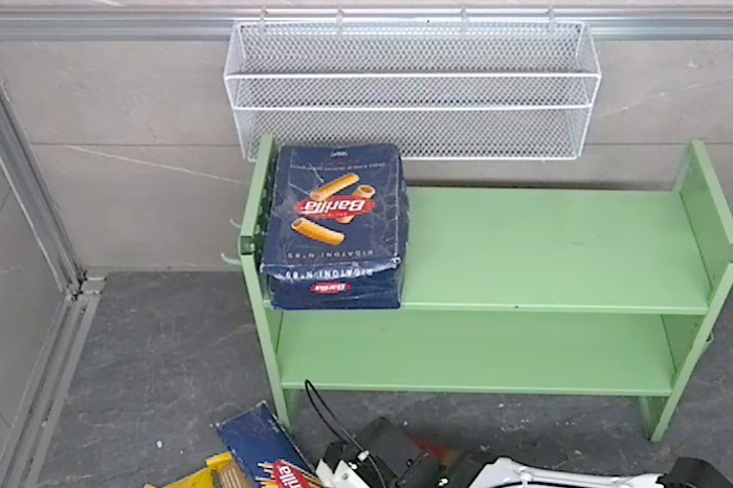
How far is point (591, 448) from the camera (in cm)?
102.4
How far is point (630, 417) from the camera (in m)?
1.055
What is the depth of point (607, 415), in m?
1.059
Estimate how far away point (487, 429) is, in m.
1.047
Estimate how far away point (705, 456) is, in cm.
102.4
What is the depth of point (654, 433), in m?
1.000
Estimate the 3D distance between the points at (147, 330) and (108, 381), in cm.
10.4
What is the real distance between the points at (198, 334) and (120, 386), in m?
0.135
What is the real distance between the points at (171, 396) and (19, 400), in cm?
25.0
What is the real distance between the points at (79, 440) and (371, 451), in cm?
50.7
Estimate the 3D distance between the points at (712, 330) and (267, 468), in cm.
54.1
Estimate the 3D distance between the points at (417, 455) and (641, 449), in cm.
42.0
